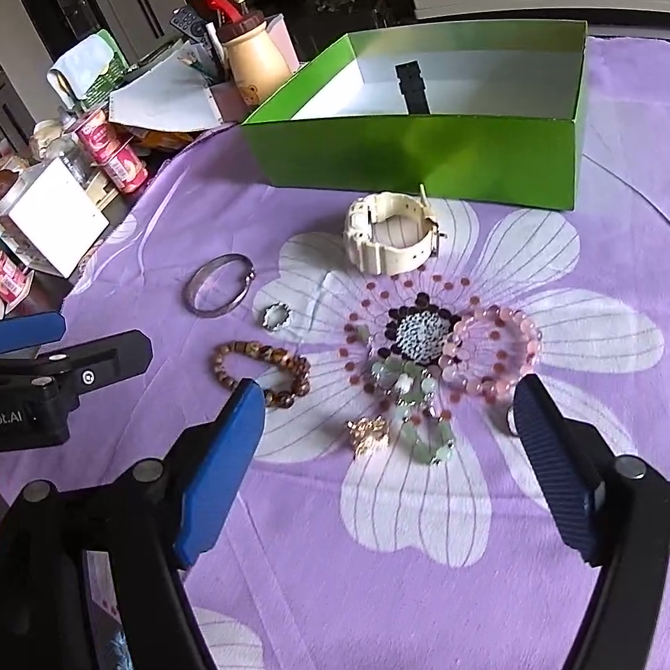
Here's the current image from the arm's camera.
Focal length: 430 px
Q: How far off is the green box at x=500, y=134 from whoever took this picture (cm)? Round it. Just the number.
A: 26
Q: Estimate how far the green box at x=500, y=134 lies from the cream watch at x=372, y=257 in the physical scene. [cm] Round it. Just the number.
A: 11
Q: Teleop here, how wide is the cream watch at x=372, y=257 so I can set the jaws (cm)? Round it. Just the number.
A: 6
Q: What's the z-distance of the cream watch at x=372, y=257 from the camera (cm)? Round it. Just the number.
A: 27
